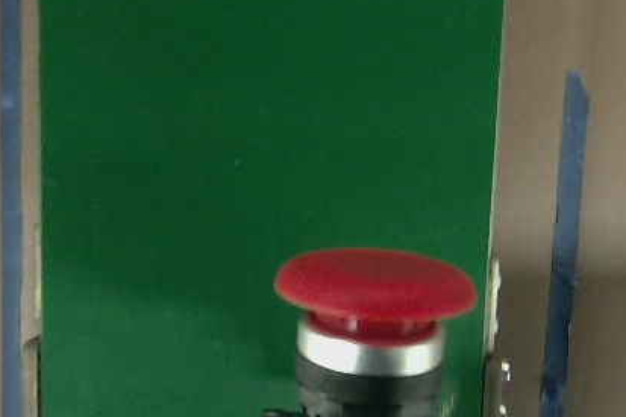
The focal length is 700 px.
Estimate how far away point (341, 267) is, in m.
0.144
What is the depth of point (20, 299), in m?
0.298
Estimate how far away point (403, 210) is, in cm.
21.5
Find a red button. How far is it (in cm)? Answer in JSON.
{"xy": [367, 294], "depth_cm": 13.5}
